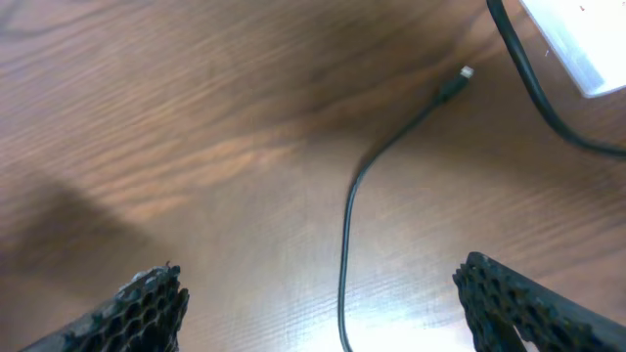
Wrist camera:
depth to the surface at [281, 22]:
27.4 cm.
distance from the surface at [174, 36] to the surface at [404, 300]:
29.8 cm.
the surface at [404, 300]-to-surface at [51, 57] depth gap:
7.7 cm.
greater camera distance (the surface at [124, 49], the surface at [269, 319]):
The surface at [124, 49].
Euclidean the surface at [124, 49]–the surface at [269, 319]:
27.6 cm.
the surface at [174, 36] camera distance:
29.0 cm.
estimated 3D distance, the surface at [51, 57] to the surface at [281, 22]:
23.3 cm.
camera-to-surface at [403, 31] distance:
25.6 cm.
